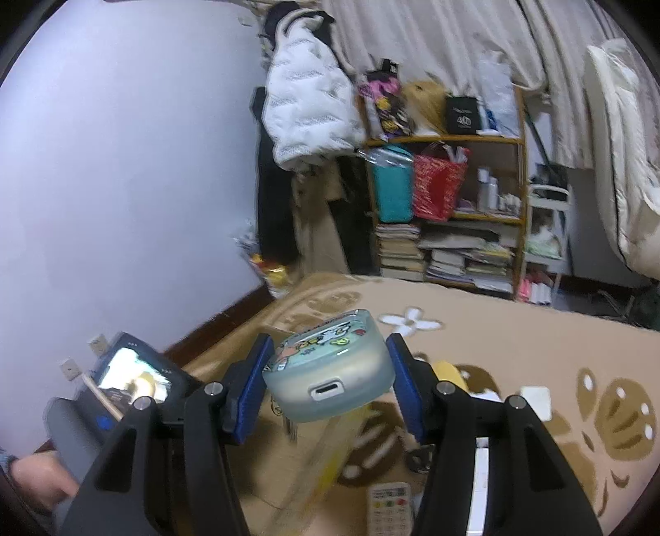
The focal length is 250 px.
Query: Which object lies further away from the lens, pixel (156,286) or pixel (273,138)?
Result: pixel (156,286)
Query: How far from the camera would you say pixel (476,346) is?
Result: approx. 34 centimetres
Query: Give the depth of pixel (384,171) relative to the camera.
Result: approx. 95 centimetres
Query: What depth does the camera see pixel (130,201) at?
Result: approx. 78 centimetres
